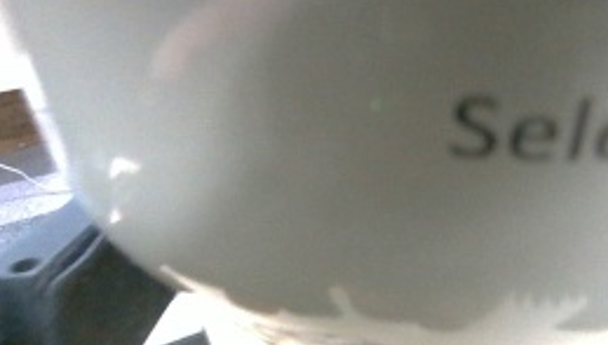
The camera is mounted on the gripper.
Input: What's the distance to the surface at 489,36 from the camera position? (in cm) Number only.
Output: 3.7
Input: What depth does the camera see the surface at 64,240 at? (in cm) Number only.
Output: 7.2
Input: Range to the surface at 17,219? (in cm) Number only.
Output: 146.2
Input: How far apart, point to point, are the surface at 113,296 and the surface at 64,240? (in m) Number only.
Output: 0.011
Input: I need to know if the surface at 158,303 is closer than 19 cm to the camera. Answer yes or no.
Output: yes
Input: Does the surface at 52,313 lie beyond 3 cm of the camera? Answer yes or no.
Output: yes
